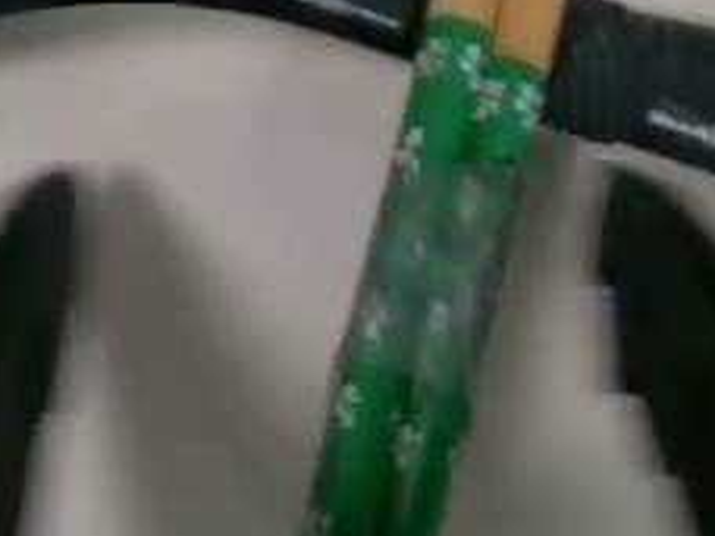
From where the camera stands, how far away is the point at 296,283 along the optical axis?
143 millimetres

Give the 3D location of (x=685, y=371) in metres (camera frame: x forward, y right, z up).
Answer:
(0.105, 0.032, -0.010)

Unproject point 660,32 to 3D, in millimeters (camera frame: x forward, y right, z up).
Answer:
(131, 38, 30)

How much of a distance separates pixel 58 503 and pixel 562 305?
0.07 m

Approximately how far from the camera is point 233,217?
14.3 cm

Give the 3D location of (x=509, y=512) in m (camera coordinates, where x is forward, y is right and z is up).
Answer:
(0.144, 0.020, -0.033)

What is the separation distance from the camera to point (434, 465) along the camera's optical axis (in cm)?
11.4

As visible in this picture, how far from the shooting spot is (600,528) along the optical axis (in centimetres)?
14.4

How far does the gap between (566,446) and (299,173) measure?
0.172 ft

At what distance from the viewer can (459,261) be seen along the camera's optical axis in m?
0.12

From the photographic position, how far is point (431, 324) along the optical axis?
115 millimetres

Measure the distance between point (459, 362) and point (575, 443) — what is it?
0.04m

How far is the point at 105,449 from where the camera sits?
142 millimetres

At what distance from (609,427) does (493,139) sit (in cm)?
4.9

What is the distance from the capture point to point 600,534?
5.67 inches

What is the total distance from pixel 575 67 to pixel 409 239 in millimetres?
33

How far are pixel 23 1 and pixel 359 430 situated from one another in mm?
66

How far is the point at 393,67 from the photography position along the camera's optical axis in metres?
0.14
